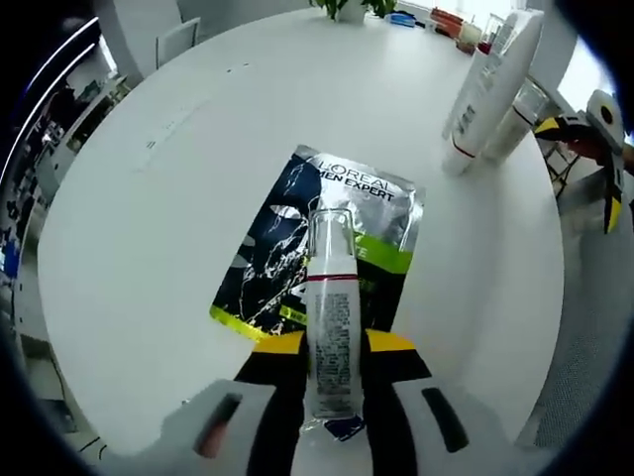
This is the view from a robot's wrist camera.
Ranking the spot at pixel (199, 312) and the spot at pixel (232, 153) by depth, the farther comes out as the spot at pixel (232, 153).
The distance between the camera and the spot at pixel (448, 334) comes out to 122 millimeters.
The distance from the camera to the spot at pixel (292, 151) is 180 millimeters.
